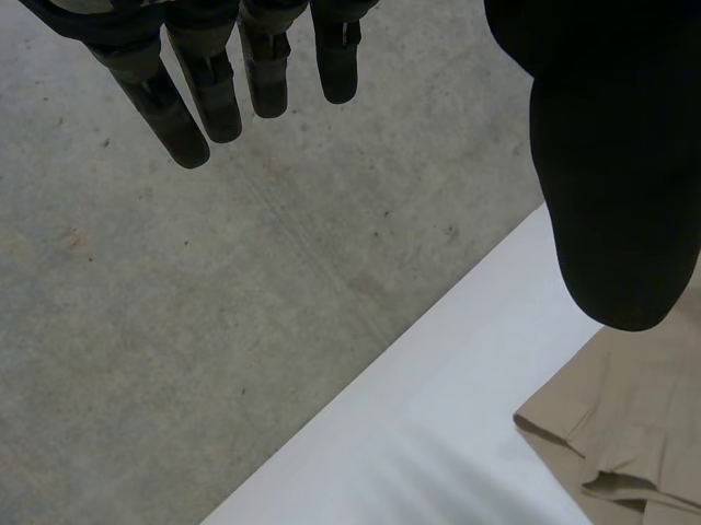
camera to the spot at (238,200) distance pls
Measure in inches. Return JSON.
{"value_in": 24.6}
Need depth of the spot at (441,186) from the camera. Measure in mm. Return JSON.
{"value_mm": 733}
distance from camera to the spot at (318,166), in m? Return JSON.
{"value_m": 0.665}
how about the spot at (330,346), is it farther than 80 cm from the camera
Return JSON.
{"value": false}
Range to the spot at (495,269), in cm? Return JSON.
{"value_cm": 67.8}
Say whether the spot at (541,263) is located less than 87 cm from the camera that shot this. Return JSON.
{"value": true}
